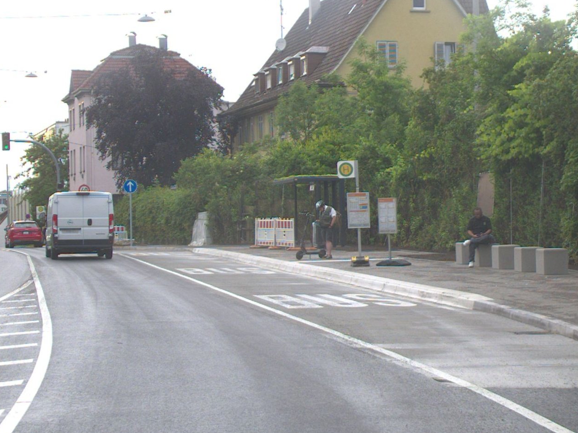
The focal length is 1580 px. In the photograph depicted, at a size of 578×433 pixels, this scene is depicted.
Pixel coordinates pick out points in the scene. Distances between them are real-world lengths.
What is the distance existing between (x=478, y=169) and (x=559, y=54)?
409 inches

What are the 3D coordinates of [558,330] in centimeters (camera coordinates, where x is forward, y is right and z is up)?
(1997, 341, -143)

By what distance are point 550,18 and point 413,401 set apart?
917 inches

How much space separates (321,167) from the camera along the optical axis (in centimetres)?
6220

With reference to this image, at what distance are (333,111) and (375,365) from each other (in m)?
53.3

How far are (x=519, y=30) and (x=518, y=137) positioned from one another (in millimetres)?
3432

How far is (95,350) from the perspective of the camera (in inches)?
672

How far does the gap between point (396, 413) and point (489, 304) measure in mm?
12538

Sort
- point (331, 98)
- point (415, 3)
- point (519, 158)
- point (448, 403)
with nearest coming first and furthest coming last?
point (448, 403) → point (519, 158) → point (331, 98) → point (415, 3)

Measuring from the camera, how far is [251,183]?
69797 millimetres

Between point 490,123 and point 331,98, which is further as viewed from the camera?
point 331,98

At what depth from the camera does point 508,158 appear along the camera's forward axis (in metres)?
39.8

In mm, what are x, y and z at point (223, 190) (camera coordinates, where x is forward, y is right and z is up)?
(69195, -2843, 1147)

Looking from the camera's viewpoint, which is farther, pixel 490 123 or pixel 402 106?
pixel 402 106

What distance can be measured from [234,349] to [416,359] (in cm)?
232

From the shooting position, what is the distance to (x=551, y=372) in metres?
14.6

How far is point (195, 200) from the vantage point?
7100 cm

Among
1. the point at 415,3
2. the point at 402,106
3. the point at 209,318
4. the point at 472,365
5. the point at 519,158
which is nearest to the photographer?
the point at 472,365

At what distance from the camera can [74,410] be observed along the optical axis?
11966mm

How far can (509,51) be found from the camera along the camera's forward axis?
3913cm

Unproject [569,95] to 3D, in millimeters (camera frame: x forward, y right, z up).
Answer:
(33638, 5976, 2571)

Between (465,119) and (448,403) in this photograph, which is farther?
(465,119)

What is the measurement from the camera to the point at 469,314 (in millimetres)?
22907
